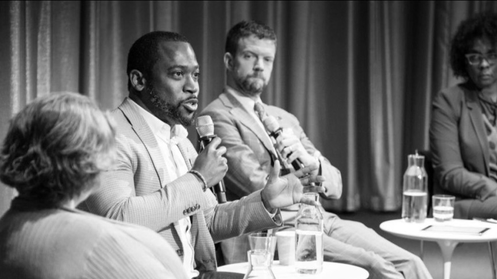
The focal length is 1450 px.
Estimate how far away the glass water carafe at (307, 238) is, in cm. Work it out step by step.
Edges: (308, 192), (309, 274)
True size ≈ 26.7 cm
Apparent size = √((309 - 308)² + (274 - 192)²) = 82 px
Depth = focal length × true size / apparent size = 1450 × 26.7 / 82 = 472.1 cm
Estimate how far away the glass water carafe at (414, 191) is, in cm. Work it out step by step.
Edges: (416, 153), (414, 222)
True size ≈ 31.5 cm
Apparent size = √((416 - 414)² + (222 - 153)²) = 69 px
Depth = focal length × true size / apparent size = 1450 × 31.5 / 69 = 662.0 cm
